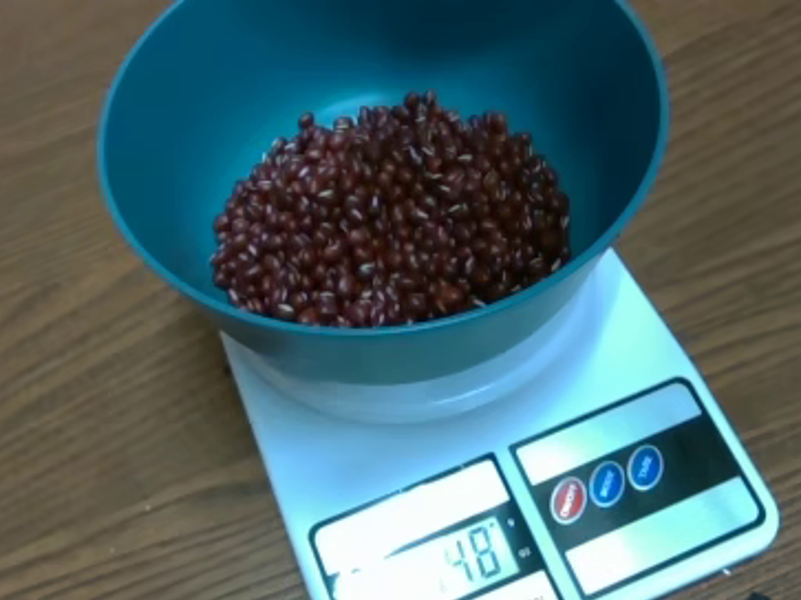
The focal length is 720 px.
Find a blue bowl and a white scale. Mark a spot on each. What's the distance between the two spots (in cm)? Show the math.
Blue bowl: pixel (241, 62), depth ≈ 26.1 cm
White scale: pixel (515, 495), depth ≈ 23.8 cm
Offset in the image plane ≈ 18.2 cm
Depth offset = 26.1 - 23.8 = 2.3 cm
Distance = √(offset in the image plane² + depth offset²) = √(18.2² + 2.3²) = 18.3 cm
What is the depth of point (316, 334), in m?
0.174
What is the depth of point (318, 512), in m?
0.238
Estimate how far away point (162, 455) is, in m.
0.275
